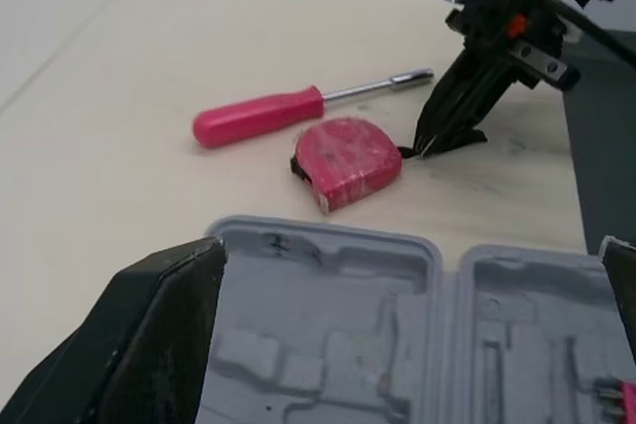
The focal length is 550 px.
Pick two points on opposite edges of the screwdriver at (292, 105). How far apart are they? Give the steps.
Real size ~ 16.7 cm
Opposite edges: (193, 134), (425, 68)
Size in pixels = sqrt((425 - 193)**2 + (134 - 68)**2) = 241 px
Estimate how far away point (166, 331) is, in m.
0.071
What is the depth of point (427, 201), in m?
0.313
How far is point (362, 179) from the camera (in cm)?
30.5
